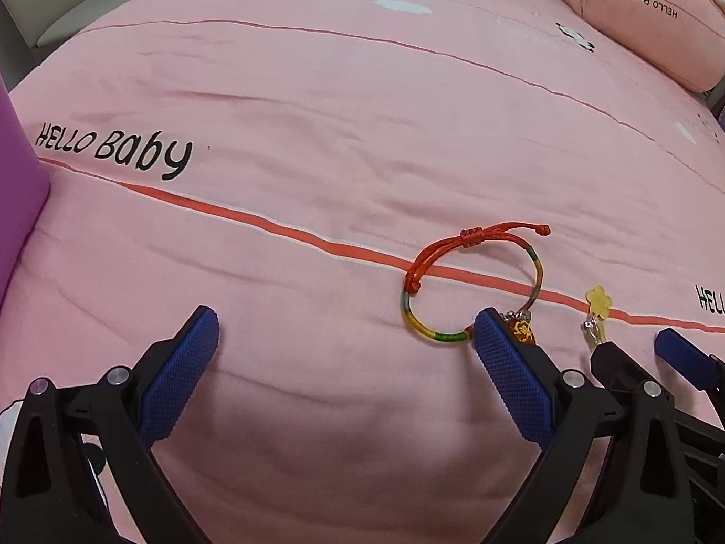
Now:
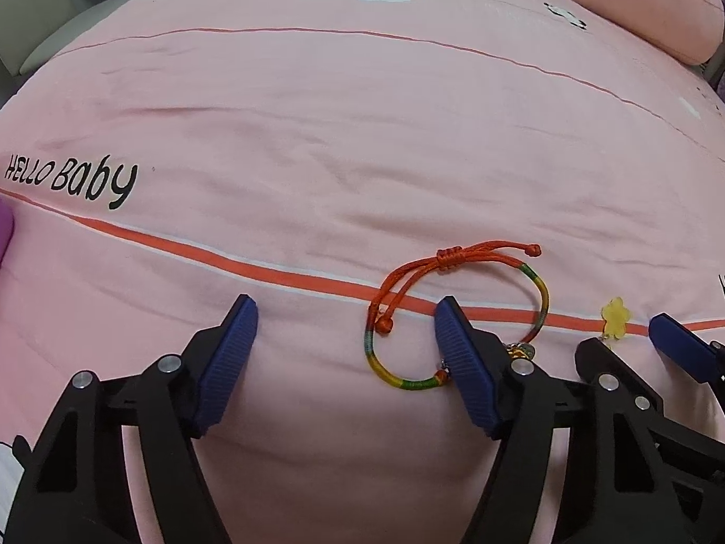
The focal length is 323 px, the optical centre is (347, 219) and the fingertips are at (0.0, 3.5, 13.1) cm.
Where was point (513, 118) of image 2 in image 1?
[516, 131]
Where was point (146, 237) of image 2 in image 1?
[204, 206]
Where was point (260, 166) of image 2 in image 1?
[307, 154]
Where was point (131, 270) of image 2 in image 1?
[189, 233]
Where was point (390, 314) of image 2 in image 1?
[418, 279]
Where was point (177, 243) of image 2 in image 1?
[235, 212]
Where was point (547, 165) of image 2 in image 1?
[544, 173]
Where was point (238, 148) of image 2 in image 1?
[286, 137]
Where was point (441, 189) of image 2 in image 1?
[456, 184]
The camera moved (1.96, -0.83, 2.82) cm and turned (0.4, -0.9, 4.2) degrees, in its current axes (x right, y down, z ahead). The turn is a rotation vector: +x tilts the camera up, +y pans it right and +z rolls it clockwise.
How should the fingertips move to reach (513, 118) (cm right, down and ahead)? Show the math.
In image 1: (516, 131)
Lens distortion: too large to triangulate
Estimated depth ≈ 18.5 cm
Right of the camera ≈ 10.9 cm
Down from the camera ≈ -6.6 cm
From the fingertips = (right, down, depth) - fingertips = (10.9, -6.6, 18.5) - (0.0, 3.5, 13.1) = (10.9, -10.1, 5.4) cm
Between the fingers? no
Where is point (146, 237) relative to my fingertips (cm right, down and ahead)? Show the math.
In image 1: (204, 206)
Lens distortion: too large to triangulate
Estimated depth ≈ 12.3 cm
Right of the camera ≈ -8.9 cm
Down from the camera ≈ 0.8 cm
From the fingertips = (right, down, depth) - fingertips = (-8.9, 0.8, 12.3) - (0.0, 3.5, 13.1) = (-8.9, -2.7, -0.8) cm
Between the fingers? no
